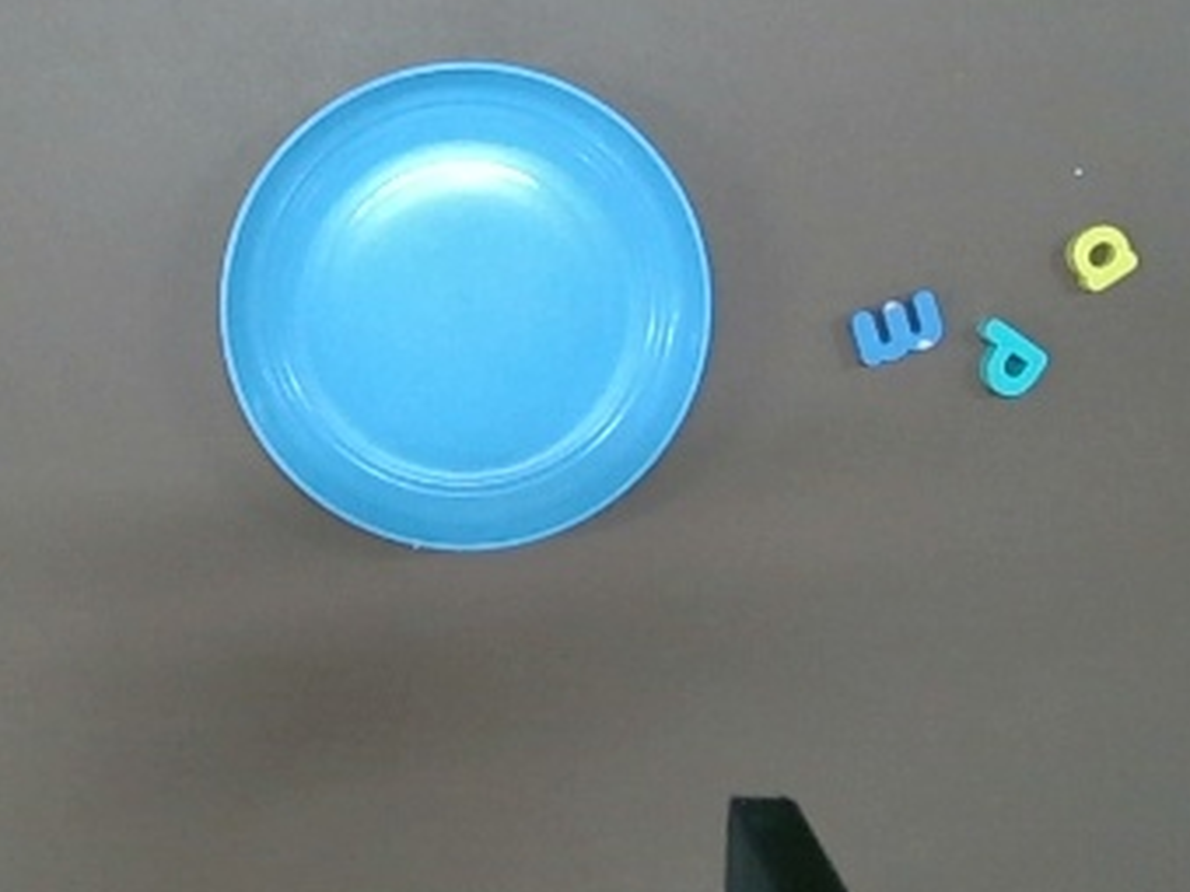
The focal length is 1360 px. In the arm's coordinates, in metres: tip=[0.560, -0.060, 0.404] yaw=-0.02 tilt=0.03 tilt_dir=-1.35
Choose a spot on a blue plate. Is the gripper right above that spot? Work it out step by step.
Blue plate: at (463, 285)
Spot straight below the gripper: (386, 354)
Gap right in the image ≈ 0.032 m
Gap up in the image ≈ 0.029 m
Image right, in the arm's axes = (cos(yaw), sin(yaw)) = (cos(-0.02), sin(-0.02)) = (1.000, -0.020)
Image up, in the arm's axes = (-sin(yaw), cos(yaw)) = (0.020, 1.000)
Move = gap right · image right + gap up · image up = 0.032 · (1.000, -0.020) + 0.029 · (0.020, 1.000) = (0.033, 0.028) m
Goal = tip + move = (0.560, -0.060) + (0.033, 0.028) = (0.593, -0.032) m
Length of the move = √(0.033² + 0.028²) = 0.043 m
Lined up (within 0.02 m)? 0.043 ≥ 0.02, so no
